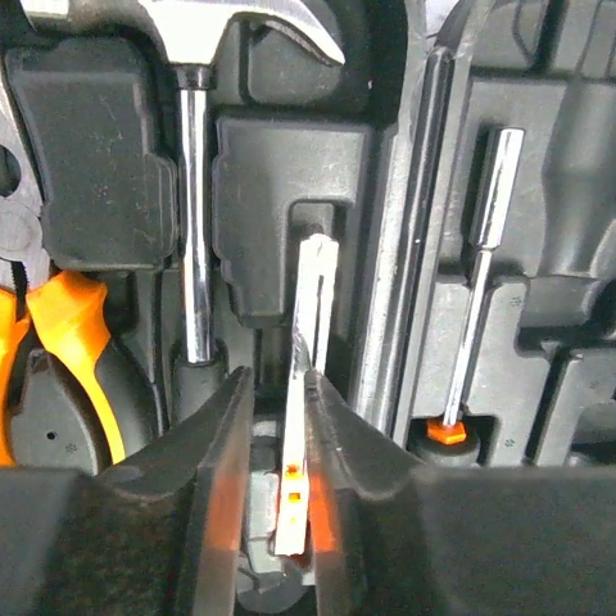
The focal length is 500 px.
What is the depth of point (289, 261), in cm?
13.8
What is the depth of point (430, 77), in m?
0.120
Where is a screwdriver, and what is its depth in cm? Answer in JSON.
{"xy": [506, 141], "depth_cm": 13.8}
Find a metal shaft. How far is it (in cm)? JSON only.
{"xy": [195, 163], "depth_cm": 12.1}
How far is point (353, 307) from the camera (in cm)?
14.6
